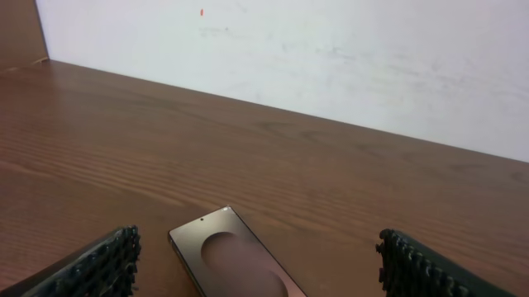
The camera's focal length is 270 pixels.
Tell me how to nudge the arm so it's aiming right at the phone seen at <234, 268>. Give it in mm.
30 mm to the left, then 143 mm down

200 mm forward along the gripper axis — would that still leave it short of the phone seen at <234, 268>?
no

